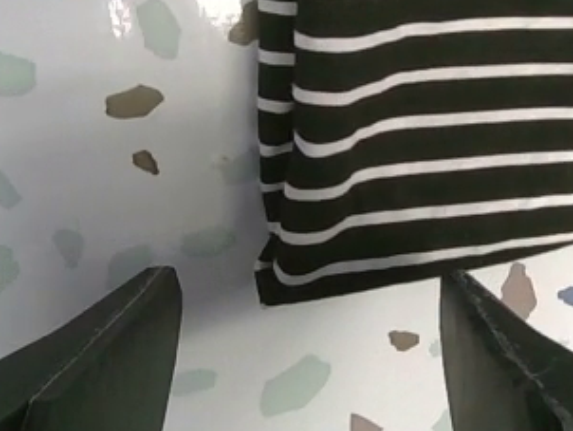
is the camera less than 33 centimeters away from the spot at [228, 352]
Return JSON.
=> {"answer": true}
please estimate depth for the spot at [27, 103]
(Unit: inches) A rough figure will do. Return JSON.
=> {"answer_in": 5}
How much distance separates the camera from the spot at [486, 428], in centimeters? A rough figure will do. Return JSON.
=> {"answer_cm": 10}
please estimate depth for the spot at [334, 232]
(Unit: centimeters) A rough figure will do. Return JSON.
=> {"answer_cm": 15}
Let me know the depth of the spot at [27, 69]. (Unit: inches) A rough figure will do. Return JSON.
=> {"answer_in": 5}
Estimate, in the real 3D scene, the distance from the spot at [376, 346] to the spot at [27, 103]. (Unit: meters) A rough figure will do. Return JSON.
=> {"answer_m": 0.10}
